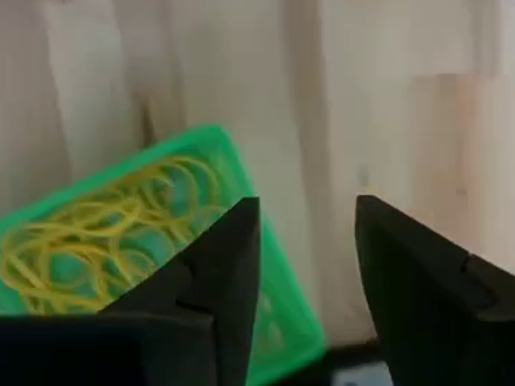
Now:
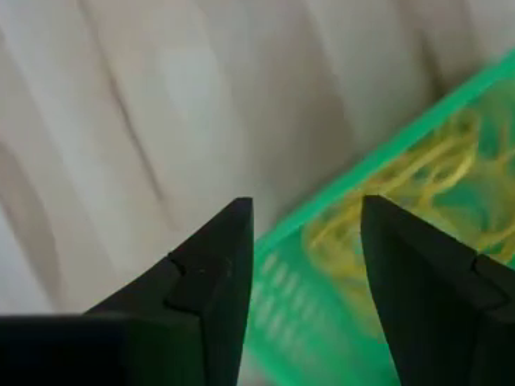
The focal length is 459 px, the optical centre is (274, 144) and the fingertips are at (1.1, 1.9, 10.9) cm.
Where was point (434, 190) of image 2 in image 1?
[121, 232]
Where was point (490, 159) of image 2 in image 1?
[175, 215]
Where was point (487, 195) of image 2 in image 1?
[168, 244]
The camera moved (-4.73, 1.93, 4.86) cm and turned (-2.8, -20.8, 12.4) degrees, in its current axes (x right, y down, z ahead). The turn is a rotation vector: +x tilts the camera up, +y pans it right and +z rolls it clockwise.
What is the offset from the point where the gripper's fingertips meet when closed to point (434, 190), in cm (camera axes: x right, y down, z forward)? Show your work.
In image 1: (121, 232)
Lens distortion: small
Without the rotation = (121, 232) rotated by (2.8, 20.8, -12.4) degrees = (311, 217)
Disparity in x = 311 − 434 = -123 px
Pixels from centre = 311 − 274 = 37 px
Depth = (focal length × move right − pixels from centre × move ahead) / disparity = (459 × (-4.73) − 37 × 4.86) / (-123) = (-2171.07 − 179.82) / (-123) = -2350.89 / (-123) = 19.1 cm
Right of the camera = (x − centre x) × depth / focal length = (434 − 274) × 19.1 / 459 = 6.7 cm
Down from the camera = (y − centre y) × depth / focal length = (190 − 144) × 19.1 / 459 = 1.9 cm
From the fingertips = (right, down, depth) − fingertips = (6.7, 1.9, 19.1) − (1.1, 1.9, 10.9) = (5.6, 0.0, 8.2) cm
Between the fingers? no
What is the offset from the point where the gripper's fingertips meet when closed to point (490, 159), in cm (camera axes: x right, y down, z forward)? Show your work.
In image 1: (175, 215)
Lens distortion: small
Without the rotation = (175, 215) rotated by (2.8, 20.8, -12.4) degrees = (357, 193)
Disparity in x = 357 − 490 = -133 px
Pixels from centre = 357 − 274 = 83 px
Depth = (focal length × move right − pixels from centre × move ahead) / disparity = (459 × (-4.73) − 83 × 4.86) / (-133) = (-2171.07 − 403.38) / (-133) = -2574.45 / (-133) = 19.4 cm
Right of the camera = (x − centre x) × depth / focal length = (490 − 274) × 19.4 / 459 = 9.1 cm
Down from the camera = (y − centre y) × depth / focal length = (159 − 144) × 19.4 / 459 = 0.6 cm
From the fingertips = (right, down, depth) − fingertips = (9.1, 0.6, 19.4) − (1.1, 1.9, 10.9) = (8.0, -1.3, 8.5) cm
Between the fingers? no
